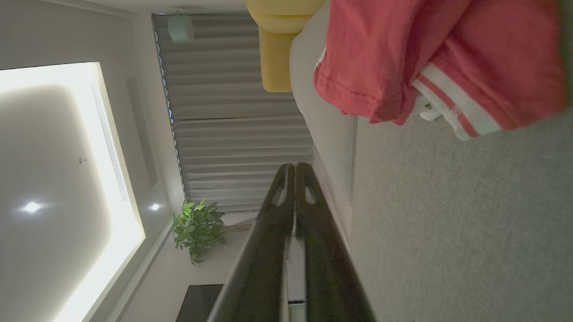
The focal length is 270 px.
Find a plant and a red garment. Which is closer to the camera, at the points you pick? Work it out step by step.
Plant: pixel (197, 224), depth ≈ 350.9 cm
Red garment: pixel (444, 24), depth ≈ 13.0 cm
Comparison: 13.0 < 350.9
Closer to the camera: red garment
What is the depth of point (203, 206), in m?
3.75
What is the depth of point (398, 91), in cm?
16.0
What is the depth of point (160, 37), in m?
3.38
